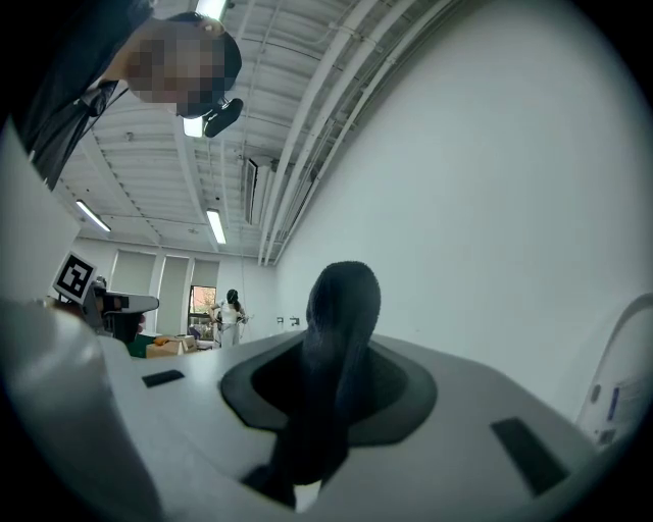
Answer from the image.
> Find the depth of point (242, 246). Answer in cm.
368.7 cm
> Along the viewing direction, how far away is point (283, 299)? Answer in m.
2.977 m
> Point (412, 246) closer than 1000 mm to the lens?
yep
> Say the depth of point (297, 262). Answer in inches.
88.7 in
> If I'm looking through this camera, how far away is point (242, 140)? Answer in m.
1.305 m
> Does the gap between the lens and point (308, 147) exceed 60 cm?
yep
